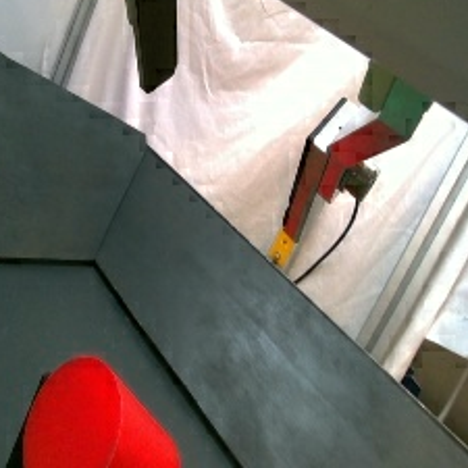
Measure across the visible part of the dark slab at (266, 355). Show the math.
True size ≈ 19.3 cm
Edges: (208, 416), (313, 306)
Apparent size = √((313 − 208)² + (416 − 306)²) = 152 px
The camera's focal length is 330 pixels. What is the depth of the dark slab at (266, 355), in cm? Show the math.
Distance from the camera = focal length × true size / apparent size = 330 × 19.3 / 152 = 41.9 cm
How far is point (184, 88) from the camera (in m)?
0.79
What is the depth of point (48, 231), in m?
0.46
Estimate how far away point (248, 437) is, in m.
0.39
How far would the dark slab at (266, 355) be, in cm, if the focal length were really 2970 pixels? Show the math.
Distance from the camera = focal length × true size / apparent size = 2970 × 19.3 / 152 = 377.1 cm
